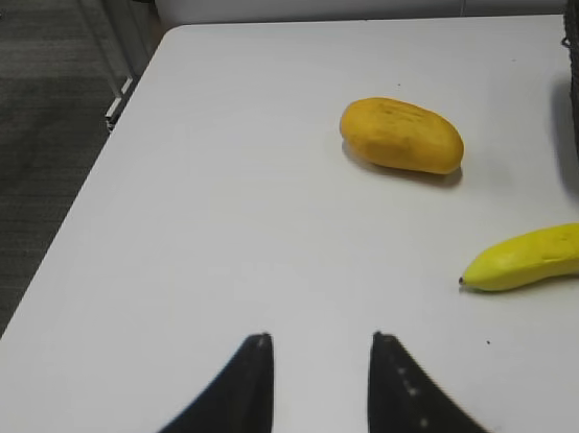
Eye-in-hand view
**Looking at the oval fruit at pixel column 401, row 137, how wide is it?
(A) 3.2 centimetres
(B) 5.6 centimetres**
B

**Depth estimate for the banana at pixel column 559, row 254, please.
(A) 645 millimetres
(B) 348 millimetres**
B

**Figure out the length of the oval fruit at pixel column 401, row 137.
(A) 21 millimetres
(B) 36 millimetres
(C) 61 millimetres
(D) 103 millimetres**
D

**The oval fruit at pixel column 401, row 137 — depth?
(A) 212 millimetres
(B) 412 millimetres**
B

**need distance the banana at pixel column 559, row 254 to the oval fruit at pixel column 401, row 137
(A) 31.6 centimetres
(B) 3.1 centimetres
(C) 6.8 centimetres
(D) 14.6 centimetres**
D

